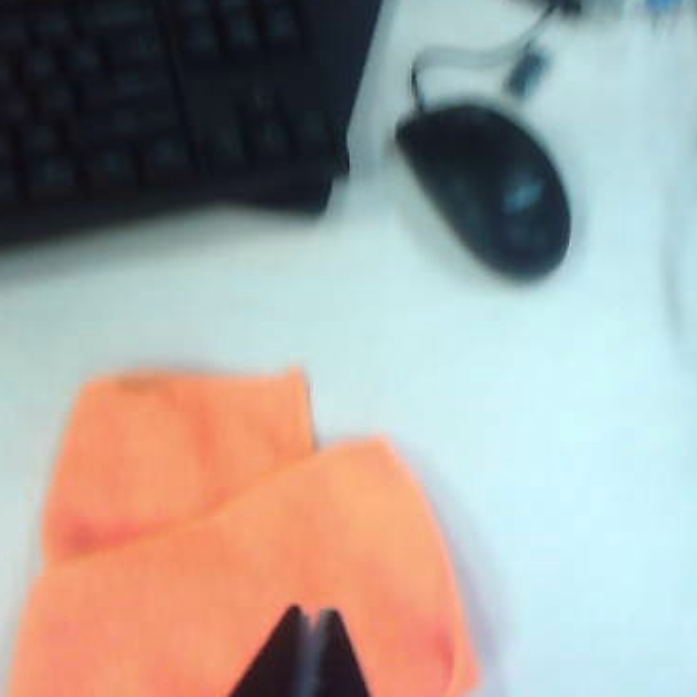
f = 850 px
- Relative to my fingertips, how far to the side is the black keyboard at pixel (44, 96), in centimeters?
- left: 15.0 centimeters
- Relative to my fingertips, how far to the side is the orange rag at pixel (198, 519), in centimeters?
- left: 6.7 centimeters
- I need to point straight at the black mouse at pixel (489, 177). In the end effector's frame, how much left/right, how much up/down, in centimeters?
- right: 5.0 centimeters and down: 7.2 centimeters
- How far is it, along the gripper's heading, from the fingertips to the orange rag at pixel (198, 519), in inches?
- approximately 6.8 inches
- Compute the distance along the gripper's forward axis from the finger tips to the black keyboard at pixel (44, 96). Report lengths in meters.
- approximately 0.306 meters
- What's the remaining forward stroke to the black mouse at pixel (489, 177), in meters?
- approximately 0.307 meters
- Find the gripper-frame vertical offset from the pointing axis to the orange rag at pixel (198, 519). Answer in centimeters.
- down: 15.6 centimeters
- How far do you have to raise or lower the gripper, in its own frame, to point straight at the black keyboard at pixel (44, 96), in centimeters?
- down: 3.4 centimeters
